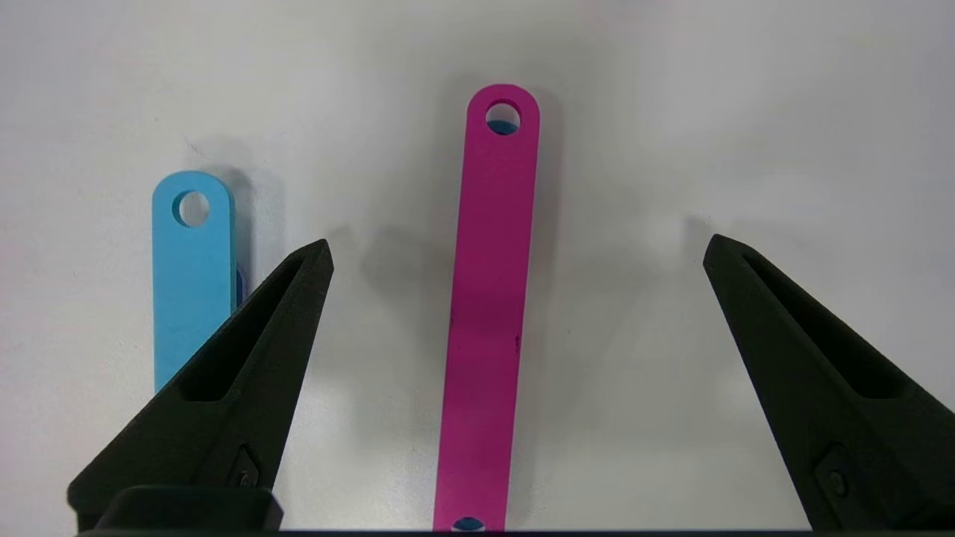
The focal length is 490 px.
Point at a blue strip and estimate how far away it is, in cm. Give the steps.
Location: (194, 250)
Endpoints: (153, 281), (235, 280)
Size in the image = sqrt((235 - 153)**2 + (281 - 280)**2) = 82 px
Real size ~ 2.1 cm
Depth = focal length * real size / size in the image = 490 * 2.1 / 82 = 12.5 cm
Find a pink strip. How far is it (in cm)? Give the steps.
Location: (495, 211)
Endpoints: (451, 305), (523, 311)
Size in the image = sqrt((523 - 451)**2 + (311 - 305)**2) = 72 px
Real size ~ 1.9 cm
Depth = focal length * real size / size in the image = 490 * 1.9 / 72 = 12.9 cm
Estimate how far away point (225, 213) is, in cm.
12.5
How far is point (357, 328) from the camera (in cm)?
13.8
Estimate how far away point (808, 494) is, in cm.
8.6
